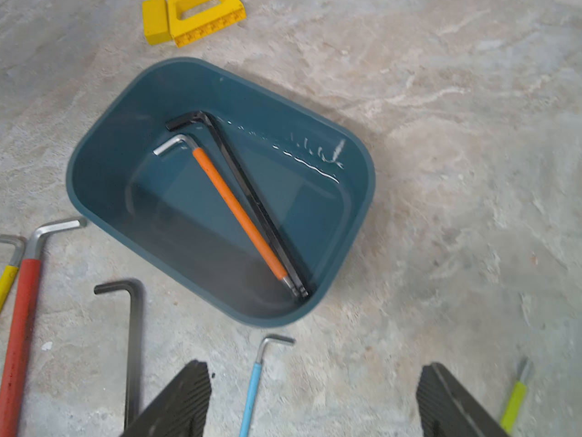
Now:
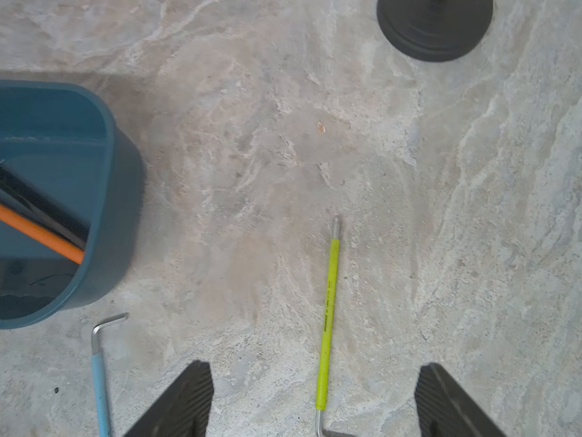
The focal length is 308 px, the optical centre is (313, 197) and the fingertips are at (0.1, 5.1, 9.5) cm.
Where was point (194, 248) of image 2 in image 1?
[373, 312]
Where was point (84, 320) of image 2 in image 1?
[256, 324]
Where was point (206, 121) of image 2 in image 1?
[419, 197]
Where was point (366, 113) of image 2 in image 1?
out of view
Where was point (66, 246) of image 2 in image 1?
[268, 251]
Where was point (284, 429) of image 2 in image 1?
out of view
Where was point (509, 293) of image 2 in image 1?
out of view
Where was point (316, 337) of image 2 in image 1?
out of view
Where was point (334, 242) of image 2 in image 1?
[521, 386]
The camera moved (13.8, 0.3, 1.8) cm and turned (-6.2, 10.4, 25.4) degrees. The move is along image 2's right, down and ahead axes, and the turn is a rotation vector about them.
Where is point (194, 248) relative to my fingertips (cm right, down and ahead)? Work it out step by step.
Same point in image 1: (373, 312)
Lens distortion: small
Without the rotation = (373, 312) rotated by (6.2, -10.4, -25.4) degrees = (351, 251)
Shift in x = 351 - 194 = 157 px
Pixels from centre = 351 - 313 = 38 px
Depth = (focal length · move right - pixels from centre · move ahead) / shift = (308 · 13.8 - 38 · 1.8) / 157 = (4250.4 - 68.4) / 157 = 4182 / 157 = 26.6 cm
Right of the camera ≈ -10.3 cm
Down from the camera ≈ 4.1 cm
From the fingertips = (right, down, depth) - fingertips = (-10.3, 4.1, 26.6) - (0.1, 5.1, 9.5) = (-10.4, -1.0, 17.1) cm
Between the fingers? no
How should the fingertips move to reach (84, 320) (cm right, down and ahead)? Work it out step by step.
Same point in image 1: (256, 324)
Lens distortion: small
Without the rotation = (256, 324) rotated by (6.2, -10.4, -25.4) degrees = (255, 315)
Shift in x = 255 - 84 = 171 px
Pixels from centre = 255 - 313 = -58 px
Depth = (focal length · move right - pixels from centre · move ahead) / shift = (308 · 13.8 - (-58) · 1.8) / 171 = (4250.4 - (-104.4)) / 171 = 4354.8 / 171 = 25.5 cm
Right of the camera ≈ -19.1 cm
Down from the camera ≈ 9.4 cm
From the fingertips = (right, down, depth) - fingertips = (-19.1, 9.4, 25.5) - (0.1, 5.1, 9.5) = (-19.2, 4.3, 16.0) cm
Between the fingers? no
